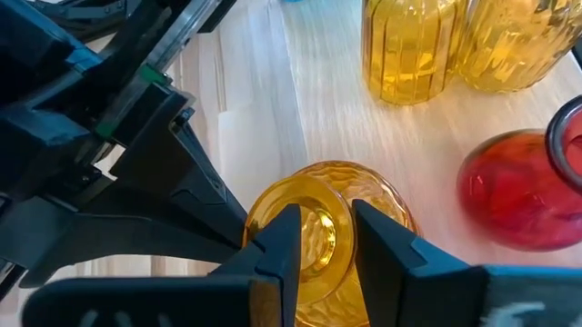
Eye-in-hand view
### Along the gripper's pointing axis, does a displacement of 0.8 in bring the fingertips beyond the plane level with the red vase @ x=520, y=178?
No

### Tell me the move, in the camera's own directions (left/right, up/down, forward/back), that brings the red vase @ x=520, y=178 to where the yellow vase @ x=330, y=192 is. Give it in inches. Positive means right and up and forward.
-4.0, -0.1, -2.0

